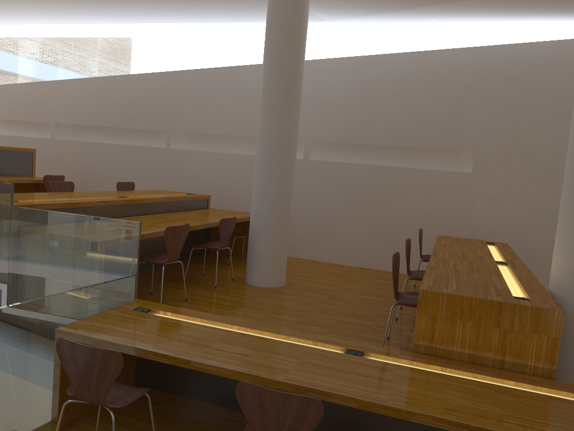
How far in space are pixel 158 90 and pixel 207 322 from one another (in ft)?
17.3

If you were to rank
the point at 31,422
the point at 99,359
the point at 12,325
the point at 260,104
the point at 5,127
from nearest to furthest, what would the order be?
the point at 99,359 < the point at 12,325 < the point at 31,422 < the point at 260,104 < the point at 5,127

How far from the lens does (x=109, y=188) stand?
312 inches

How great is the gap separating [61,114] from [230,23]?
3247 mm

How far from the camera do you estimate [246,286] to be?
201 inches

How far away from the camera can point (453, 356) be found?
286cm

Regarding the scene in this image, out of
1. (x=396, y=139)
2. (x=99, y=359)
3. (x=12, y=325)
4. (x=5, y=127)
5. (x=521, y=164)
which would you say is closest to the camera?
(x=99, y=359)

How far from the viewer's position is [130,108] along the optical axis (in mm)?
7717

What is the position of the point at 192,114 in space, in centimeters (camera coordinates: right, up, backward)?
(-140, 150, -738)

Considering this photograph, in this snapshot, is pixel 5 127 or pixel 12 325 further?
pixel 5 127

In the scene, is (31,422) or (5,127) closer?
(31,422)

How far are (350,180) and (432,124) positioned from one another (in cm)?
126

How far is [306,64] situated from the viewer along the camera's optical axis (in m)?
6.77

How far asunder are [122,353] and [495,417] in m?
2.33

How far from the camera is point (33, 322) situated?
2.74 meters

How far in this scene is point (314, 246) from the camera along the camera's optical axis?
6894mm

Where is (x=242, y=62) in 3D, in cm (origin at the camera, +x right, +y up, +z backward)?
(-65, 222, -720)

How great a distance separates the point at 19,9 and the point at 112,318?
661 centimetres

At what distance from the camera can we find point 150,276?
514 centimetres

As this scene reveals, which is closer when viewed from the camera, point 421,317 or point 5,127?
point 421,317

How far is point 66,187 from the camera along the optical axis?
5782 mm

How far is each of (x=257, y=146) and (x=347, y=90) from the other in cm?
209

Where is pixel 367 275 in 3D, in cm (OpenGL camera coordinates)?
(101, -75, -619)
